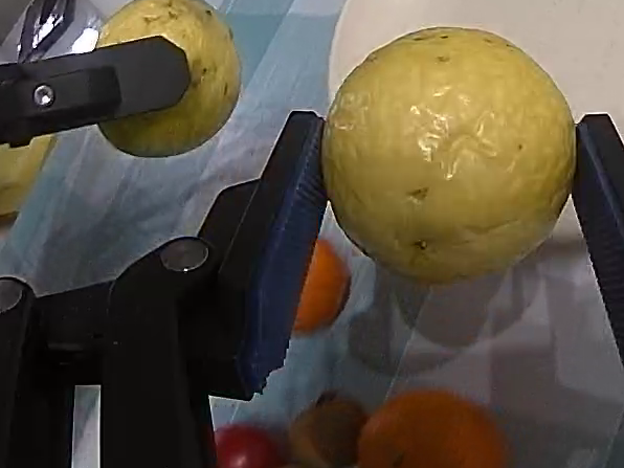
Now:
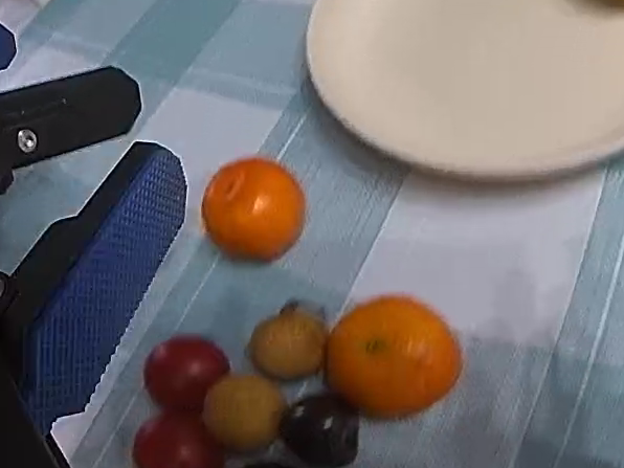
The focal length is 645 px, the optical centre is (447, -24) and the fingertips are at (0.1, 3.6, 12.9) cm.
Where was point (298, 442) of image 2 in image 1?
out of view
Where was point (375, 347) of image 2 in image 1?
[403, 461]
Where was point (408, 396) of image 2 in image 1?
out of view
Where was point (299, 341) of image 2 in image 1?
[336, 440]
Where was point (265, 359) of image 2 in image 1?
[309, 450]
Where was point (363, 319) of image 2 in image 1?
[389, 430]
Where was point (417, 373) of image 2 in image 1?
out of view
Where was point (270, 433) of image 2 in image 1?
out of view
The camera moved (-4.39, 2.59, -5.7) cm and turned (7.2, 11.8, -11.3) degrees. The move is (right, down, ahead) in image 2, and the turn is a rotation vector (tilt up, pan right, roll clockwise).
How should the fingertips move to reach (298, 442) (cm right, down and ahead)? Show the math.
In image 1: out of view, so can't triangulate
Depth ≈ 15.8 cm
Right of the camera ≈ -4.6 cm
Down from the camera ≈ 14.5 cm
Offset = (right, down, depth) - fingertips = (-4.6, 14.5, 15.8) - (0.1, 3.6, 12.9) = (-4.7, 10.9, 2.9) cm
Between the fingers? no
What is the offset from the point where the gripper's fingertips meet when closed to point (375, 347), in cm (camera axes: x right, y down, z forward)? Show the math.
In image 1: (403, 461)
Lens distortion: too large to triangulate
Depth ≈ 16.9 cm
Right of the camera ≈ -2.2 cm
Down from the camera ≈ 11.1 cm
Offset = (right, down, depth) - fingertips = (-2.2, 11.1, 16.9) - (0.1, 3.6, 12.9) = (-2.3, 7.5, 4.0) cm
Between the fingers? no
